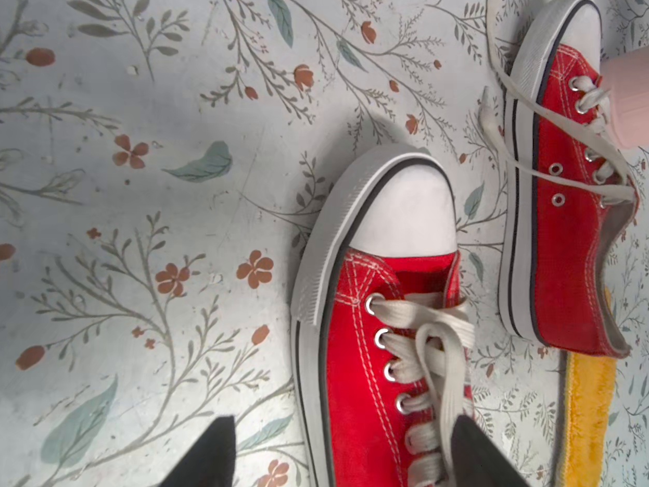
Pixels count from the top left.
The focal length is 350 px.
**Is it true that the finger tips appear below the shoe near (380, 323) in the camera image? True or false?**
True

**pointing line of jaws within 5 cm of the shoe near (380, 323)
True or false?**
True

